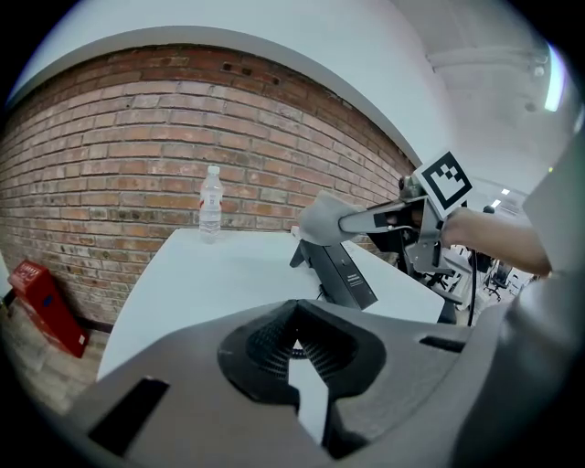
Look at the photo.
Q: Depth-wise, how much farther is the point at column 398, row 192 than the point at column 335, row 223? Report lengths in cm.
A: Roughly 73.8 centimetres.
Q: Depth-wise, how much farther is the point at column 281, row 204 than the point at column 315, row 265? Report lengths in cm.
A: Roughly 30.2 centimetres.
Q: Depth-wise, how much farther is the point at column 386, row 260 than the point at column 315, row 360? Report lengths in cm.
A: Roughly 118.3 centimetres.
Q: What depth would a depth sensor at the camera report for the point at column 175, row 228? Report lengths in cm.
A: Roughly 42.7 centimetres.
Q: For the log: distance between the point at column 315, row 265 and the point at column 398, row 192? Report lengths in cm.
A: Roughly 114.4 centimetres.
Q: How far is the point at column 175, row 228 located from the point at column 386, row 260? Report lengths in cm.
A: Roughly 165.6 centimetres.
